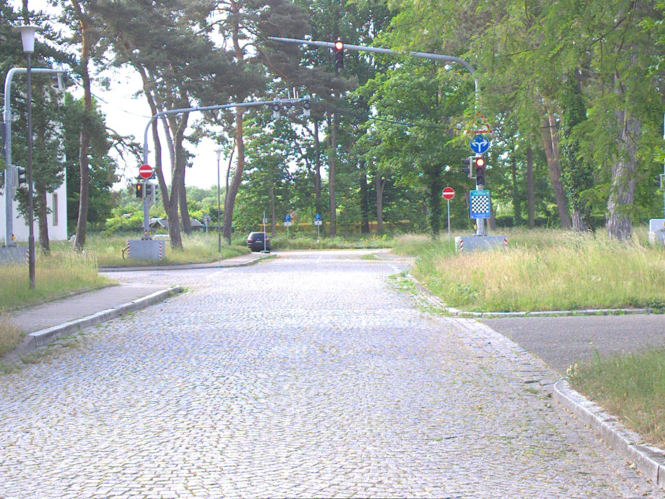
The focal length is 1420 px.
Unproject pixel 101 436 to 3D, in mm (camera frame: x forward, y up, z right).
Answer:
(10489, -1367, -1699)

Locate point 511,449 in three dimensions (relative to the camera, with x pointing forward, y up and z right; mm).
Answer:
(9814, -1371, 1234)

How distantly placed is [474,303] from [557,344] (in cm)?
829

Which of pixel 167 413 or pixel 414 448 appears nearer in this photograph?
pixel 414 448

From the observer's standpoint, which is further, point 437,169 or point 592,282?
point 437,169

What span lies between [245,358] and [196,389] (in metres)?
2.83

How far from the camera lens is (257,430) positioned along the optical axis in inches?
418

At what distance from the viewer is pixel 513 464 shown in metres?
9.21

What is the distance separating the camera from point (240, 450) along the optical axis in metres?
9.73

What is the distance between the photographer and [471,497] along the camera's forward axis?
8.07 metres

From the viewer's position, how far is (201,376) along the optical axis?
14.5 metres

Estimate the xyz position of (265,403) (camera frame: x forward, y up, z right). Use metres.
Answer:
(12.28, -1.32, -0.58)

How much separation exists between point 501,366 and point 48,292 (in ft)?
46.1

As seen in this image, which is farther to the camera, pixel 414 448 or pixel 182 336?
pixel 182 336

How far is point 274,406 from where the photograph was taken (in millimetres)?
11905

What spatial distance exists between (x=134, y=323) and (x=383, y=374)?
9.57 meters

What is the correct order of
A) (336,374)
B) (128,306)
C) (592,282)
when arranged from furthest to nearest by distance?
(128,306) → (592,282) → (336,374)

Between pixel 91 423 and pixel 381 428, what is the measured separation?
91.1 inches

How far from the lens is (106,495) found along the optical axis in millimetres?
8229

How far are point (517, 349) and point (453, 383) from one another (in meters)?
4.25

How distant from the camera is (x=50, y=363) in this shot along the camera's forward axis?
16.8 m

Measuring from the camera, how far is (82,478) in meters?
8.76

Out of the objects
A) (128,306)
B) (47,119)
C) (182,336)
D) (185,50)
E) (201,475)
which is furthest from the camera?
(185,50)
